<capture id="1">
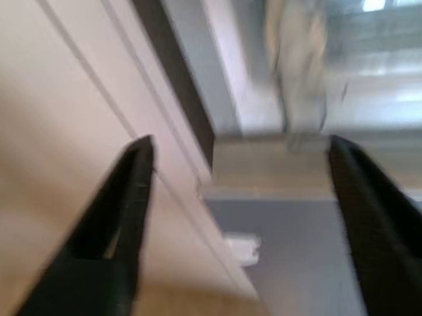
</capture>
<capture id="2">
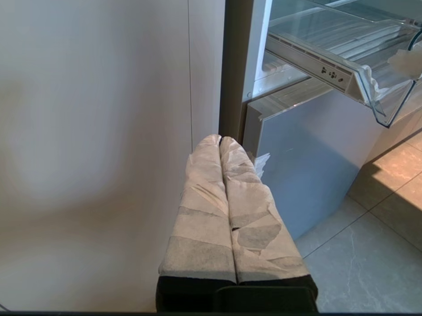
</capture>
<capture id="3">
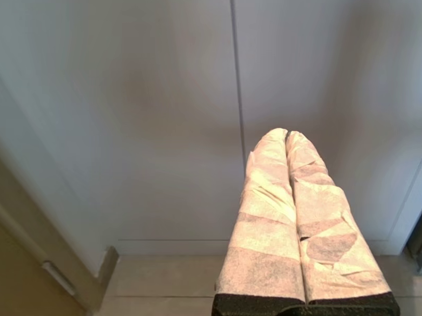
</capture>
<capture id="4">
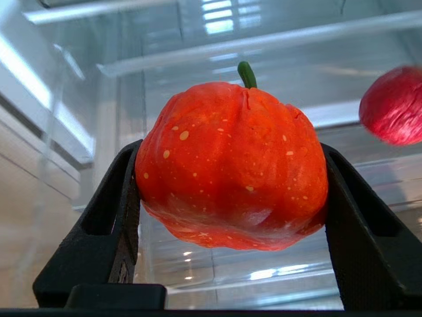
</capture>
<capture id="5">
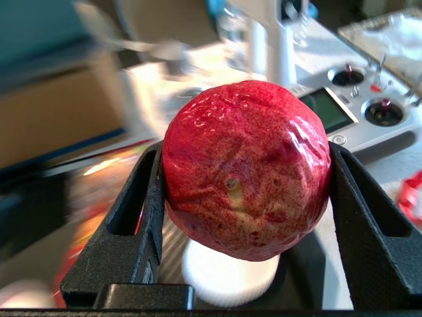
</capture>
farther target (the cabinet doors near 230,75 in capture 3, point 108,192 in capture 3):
point 108,192 in capture 3
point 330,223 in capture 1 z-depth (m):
0.352
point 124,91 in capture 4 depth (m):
0.356
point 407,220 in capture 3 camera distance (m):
1.005
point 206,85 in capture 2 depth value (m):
0.524
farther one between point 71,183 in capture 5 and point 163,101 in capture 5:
point 163,101 in capture 5
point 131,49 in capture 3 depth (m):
0.698
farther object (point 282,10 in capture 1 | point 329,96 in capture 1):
point 329,96 in capture 1
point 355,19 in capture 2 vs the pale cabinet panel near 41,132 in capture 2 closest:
pale cabinet panel near 41,132 in capture 2
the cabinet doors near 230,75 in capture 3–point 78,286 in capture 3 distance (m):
0.794
